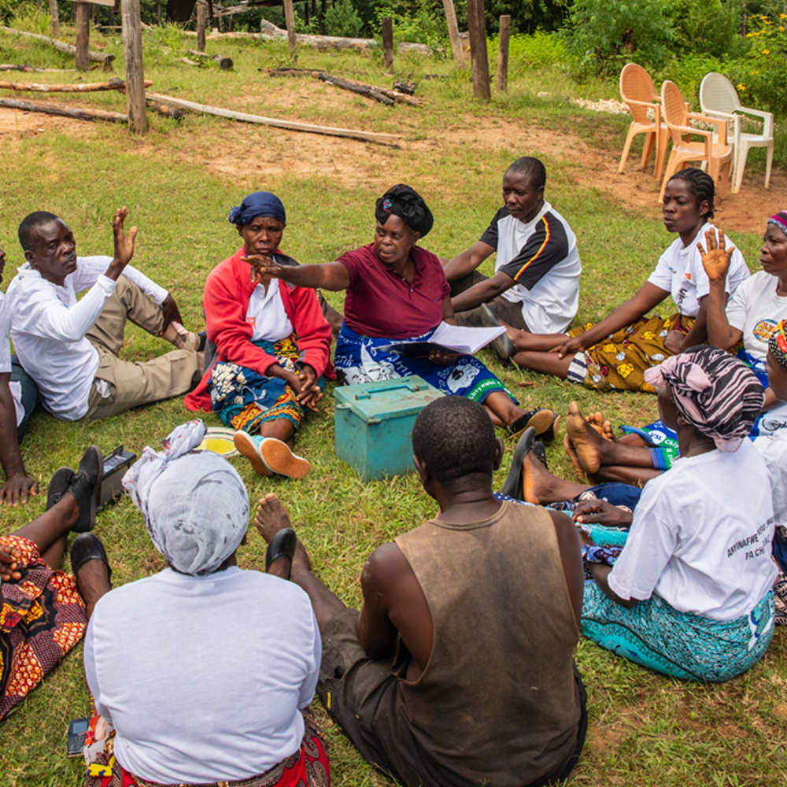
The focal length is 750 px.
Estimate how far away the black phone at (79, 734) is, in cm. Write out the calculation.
Opposite edges: (79, 718), (74, 756)
True span parallel to the image plane ≈ 12.2 cm
Apparent span = √((79 − 74)² + (756 − 718)²) = 38 px
Depth = focal length × true span / apparent span = 750 × 12.2 / 38 = 240.8 cm
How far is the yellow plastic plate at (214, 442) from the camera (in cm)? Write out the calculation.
Opposite edges: (195, 450), (237, 450)
True span parallel to the image plane ≈ 25.0 cm
Apparent span = 237 − 195 = 42 px
Depth = focal length × true span / apparent span = 750 × 25.0 / 42 = 446.4 cm
